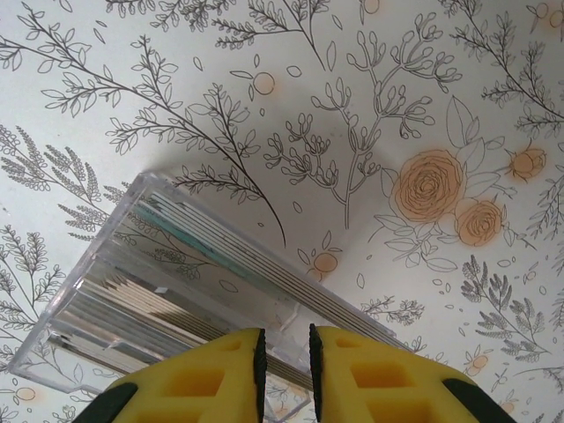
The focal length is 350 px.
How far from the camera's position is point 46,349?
0.570ft

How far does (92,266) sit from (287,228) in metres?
0.092

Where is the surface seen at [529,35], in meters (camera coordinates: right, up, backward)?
(0.112, 0.080, -0.156)

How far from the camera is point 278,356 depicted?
0.394 feet

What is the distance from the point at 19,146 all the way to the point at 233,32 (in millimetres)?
99

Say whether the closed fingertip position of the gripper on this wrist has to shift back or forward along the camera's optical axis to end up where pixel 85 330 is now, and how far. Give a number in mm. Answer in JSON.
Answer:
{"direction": "forward", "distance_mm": 24}

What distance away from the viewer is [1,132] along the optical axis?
13.7 cm

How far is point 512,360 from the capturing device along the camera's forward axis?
0.233 m

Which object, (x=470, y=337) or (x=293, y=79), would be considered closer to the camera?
(x=293, y=79)

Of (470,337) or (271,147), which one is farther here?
(470,337)

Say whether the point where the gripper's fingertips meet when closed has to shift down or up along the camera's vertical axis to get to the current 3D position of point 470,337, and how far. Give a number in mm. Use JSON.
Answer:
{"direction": "down", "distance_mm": 45}

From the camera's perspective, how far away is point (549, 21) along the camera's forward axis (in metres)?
0.155

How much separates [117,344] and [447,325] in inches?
7.29

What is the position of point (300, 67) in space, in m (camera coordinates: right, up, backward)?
(0.007, 0.061, -0.146)

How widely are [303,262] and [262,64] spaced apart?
3.80 inches

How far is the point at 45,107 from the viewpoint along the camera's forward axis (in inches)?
5.36

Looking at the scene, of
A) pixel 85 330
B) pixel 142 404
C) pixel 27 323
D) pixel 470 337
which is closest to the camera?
pixel 142 404

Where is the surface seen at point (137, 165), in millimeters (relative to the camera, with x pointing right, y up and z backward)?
(-64, 20, -150)

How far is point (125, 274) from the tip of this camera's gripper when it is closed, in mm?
52

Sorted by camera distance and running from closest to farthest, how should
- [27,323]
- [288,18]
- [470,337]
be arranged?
1. [288,18]
2. [27,323]
3. [470,337]

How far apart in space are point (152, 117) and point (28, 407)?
0.172 metres

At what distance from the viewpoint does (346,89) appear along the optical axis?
15.2 cm

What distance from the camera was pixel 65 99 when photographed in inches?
5.36

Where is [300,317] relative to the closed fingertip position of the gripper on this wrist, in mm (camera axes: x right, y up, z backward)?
(7, -23, -97)

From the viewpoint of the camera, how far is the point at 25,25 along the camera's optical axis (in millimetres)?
126

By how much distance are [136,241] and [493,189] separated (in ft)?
0.605
